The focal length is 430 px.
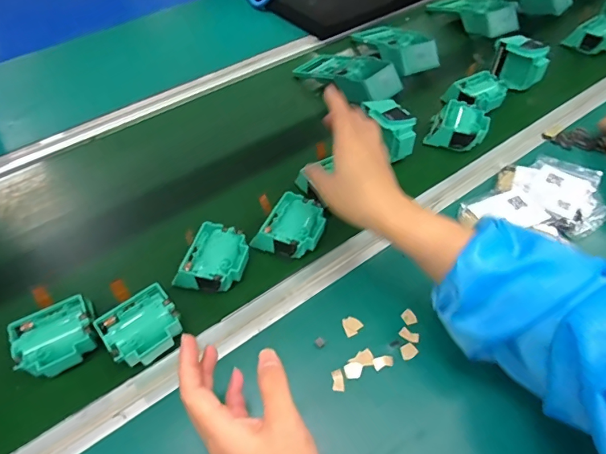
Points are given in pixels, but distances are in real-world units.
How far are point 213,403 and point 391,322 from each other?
0.237 m

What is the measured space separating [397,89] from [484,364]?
0.461 meters

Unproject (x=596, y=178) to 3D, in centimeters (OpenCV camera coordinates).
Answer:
(39.4, -6.5, 58.9)

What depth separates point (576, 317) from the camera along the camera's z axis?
1.071 ft

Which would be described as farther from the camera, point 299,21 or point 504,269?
point 299,21

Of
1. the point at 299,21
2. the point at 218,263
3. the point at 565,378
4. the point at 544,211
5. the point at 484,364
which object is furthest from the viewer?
the point at 299,21

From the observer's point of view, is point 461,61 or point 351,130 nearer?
point 351,130

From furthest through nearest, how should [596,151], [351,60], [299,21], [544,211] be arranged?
[299,21], [351,60], [596,151], [544,211]

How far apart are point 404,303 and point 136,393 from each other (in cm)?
30.2

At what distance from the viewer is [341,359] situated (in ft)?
1.460

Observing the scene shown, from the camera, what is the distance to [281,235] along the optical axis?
0.503 meters

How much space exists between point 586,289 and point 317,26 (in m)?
0.719

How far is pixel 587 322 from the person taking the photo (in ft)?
1.047

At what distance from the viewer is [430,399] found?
431mm

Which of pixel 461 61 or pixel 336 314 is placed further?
pixel 461 61

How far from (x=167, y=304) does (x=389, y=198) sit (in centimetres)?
25.5

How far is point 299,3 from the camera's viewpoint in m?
0.906

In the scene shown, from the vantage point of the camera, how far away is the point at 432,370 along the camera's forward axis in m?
0.441

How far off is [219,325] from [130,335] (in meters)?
0.092

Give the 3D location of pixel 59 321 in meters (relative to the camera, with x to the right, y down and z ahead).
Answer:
(-0.258, 0.100, 0.446)

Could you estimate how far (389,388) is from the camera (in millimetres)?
435

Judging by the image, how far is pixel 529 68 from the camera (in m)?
0.719

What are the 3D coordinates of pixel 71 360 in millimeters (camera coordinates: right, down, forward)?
(-238, 137, 433)
